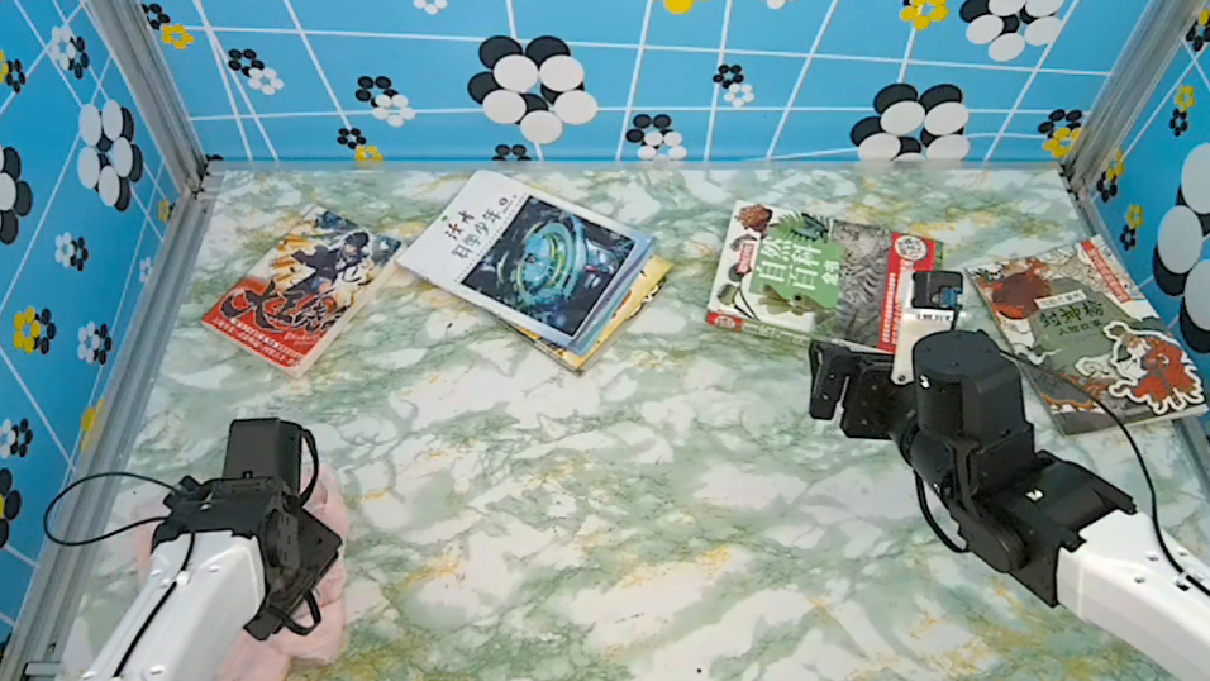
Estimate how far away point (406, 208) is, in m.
1.188
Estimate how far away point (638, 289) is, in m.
1.092
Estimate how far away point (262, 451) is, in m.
0.706
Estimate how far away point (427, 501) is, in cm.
94.0
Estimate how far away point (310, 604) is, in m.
0.752
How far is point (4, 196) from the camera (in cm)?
88.7
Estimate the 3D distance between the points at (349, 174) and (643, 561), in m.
0.634
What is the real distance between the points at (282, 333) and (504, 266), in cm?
26.2
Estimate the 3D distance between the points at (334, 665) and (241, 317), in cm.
40.6
